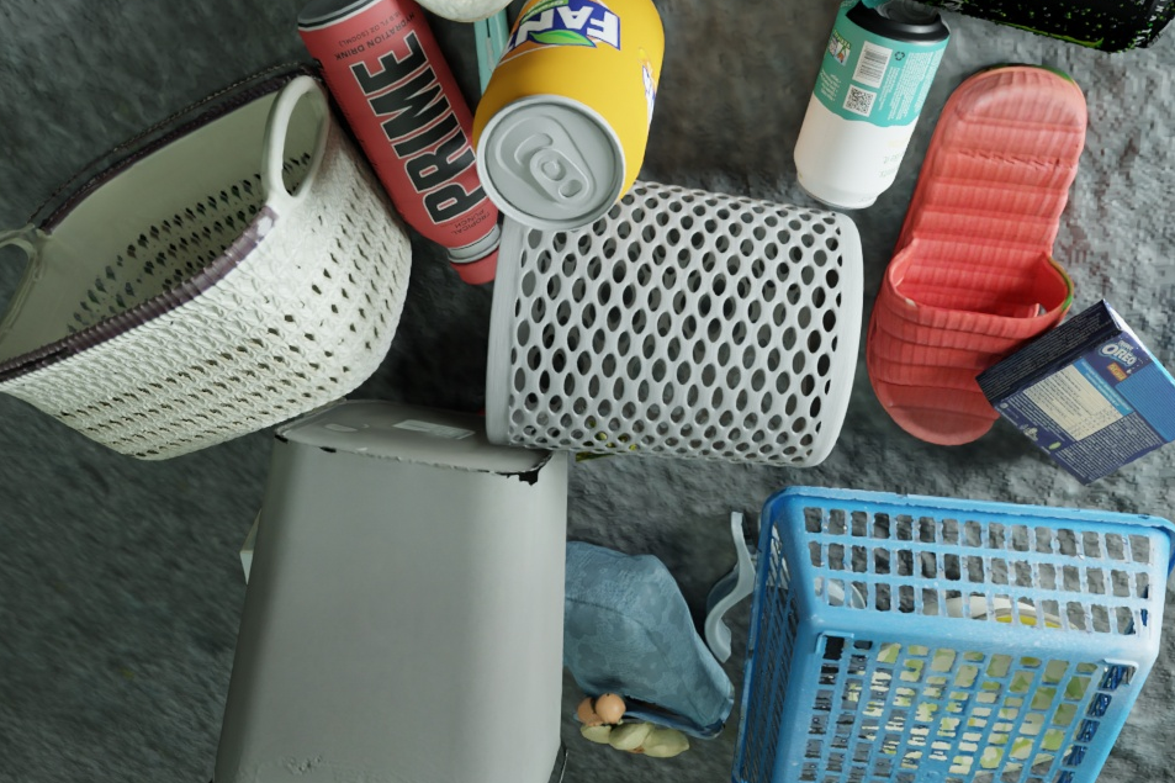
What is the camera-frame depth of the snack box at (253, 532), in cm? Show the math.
Opposite edges: (332, 401), (243, 579)
Physical size across the view ≈ 13.6 cm
Size in the image = √((332 − 243)² + (579 − 401)²) = 199 px
Focal length ≈ 1130 px
Distance = focal length × physical size / size in the image = 1130 × 13.6 / 199 = 77.2 cm
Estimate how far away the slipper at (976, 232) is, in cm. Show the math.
Opposite edges: (1053, 70), (925, 439)
Physical size across the view ≈ 22.1 cm
Size in the image = √((1053 − 925)² + (439 − 70)²) = 391 px
Distance = focal length × physical size / size in the image = 1130 × 22.1 / 391 = 63.9 cm
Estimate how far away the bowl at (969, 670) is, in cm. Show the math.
Opposite edges: (873, 675), (1094, 675)
Physical size across the view ≈ 16.8 cm
Size in the image = 1094 − 873 = 221 px
Distance = focal length × physical size / size in the image = 1130 × 16.8 / 221 = 85.9 cm
